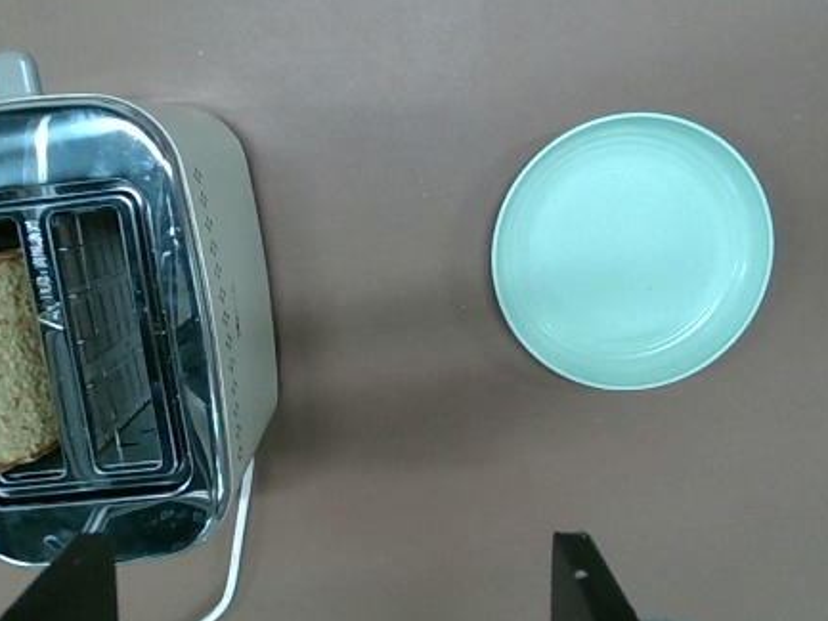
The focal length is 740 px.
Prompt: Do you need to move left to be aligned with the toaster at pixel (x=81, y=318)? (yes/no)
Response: yes

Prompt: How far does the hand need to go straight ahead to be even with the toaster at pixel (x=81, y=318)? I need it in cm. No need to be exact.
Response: 22 cm

